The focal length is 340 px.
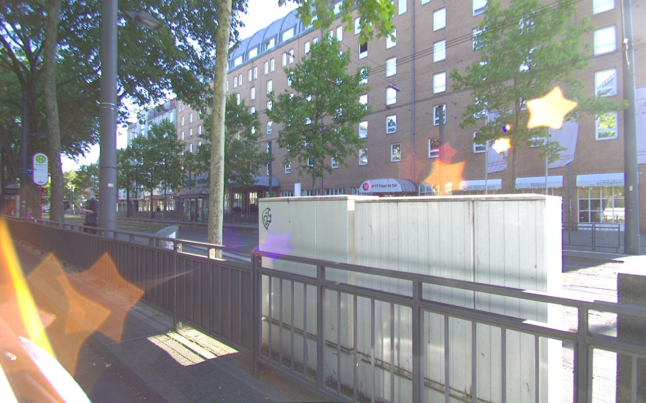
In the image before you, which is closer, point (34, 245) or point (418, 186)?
point (34, 245)

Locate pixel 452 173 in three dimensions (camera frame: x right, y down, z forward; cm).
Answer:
(1138, -220, 2837)

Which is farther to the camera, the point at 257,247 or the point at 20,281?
the point at 257,247

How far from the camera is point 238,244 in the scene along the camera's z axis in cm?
1534

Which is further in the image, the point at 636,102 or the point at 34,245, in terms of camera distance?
the point at 636,102

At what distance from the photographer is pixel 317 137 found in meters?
20.5

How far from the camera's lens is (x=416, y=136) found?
30.8m

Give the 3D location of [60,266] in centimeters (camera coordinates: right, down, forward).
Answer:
(-609, 152, 793)

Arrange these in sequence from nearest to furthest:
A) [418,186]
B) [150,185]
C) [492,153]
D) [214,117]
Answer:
1. [214,117]
2. [492,153]
3. [418,186]
4. [150,185]

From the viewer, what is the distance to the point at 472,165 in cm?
2739

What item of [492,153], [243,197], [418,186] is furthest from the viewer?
[243,197]

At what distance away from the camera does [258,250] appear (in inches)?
508

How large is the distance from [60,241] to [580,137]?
2852 cm

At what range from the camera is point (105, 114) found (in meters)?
6.01

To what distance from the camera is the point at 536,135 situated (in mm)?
11295

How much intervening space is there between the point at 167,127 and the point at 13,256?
1309 inches

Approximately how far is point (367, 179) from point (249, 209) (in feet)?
61.6

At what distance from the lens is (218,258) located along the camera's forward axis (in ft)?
31.7

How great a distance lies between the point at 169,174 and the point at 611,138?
3838cm

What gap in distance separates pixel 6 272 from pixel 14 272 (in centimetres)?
43

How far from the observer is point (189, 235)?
2100 cm

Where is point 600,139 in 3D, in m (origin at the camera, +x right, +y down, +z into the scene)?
(18.55, -3.90, 22.04)

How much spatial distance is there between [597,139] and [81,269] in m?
28.3
